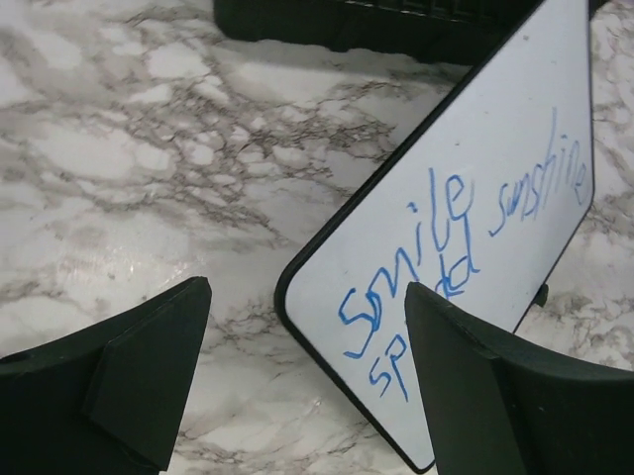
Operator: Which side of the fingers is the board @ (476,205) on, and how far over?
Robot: With respect to the gripper tips, the lateral displacement of the board is 13.6 cm right.
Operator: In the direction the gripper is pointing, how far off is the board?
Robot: In the gripper's forward direction, the gap from the tips to the board measures 14.6 cm.
